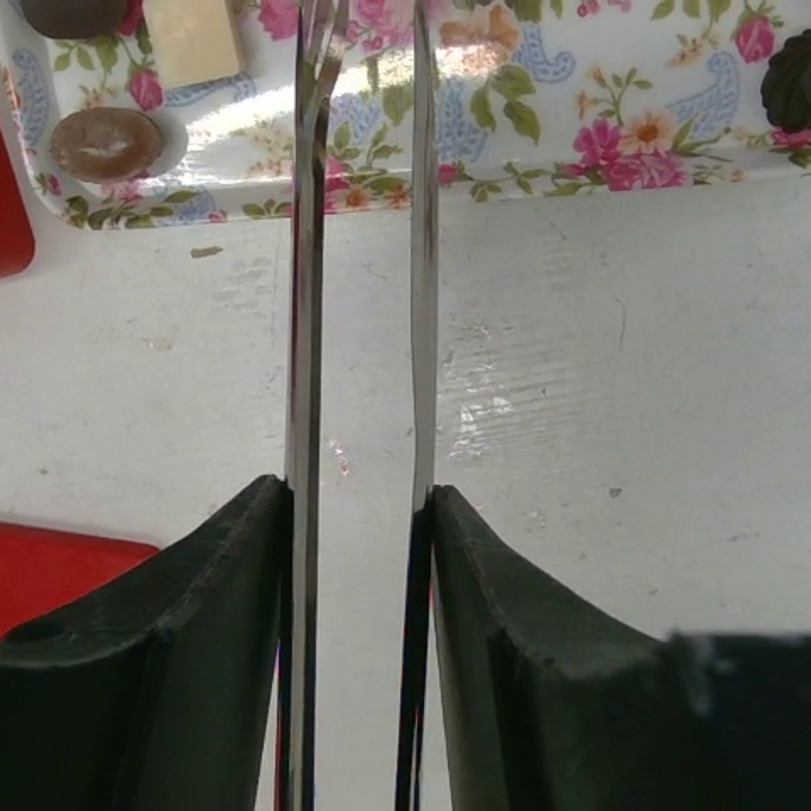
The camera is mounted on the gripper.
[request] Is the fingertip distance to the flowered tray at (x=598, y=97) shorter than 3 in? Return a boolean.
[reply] False
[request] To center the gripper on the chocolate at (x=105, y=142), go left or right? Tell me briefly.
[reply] Left, no doubt.
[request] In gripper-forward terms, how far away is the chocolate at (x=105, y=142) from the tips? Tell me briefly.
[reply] 5.6 in.
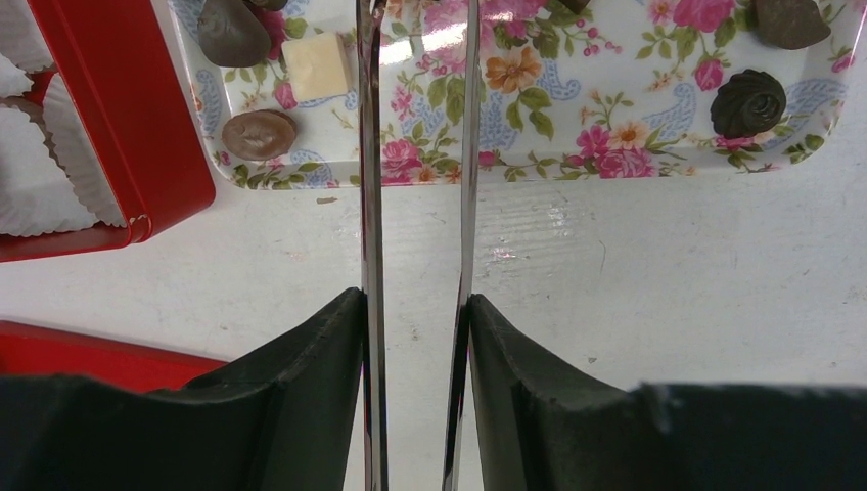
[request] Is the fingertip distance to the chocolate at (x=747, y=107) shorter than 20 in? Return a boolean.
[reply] True
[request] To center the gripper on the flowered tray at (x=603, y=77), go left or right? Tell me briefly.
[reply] Right, no doubt.
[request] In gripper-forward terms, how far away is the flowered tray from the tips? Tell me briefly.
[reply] 4.4 in.
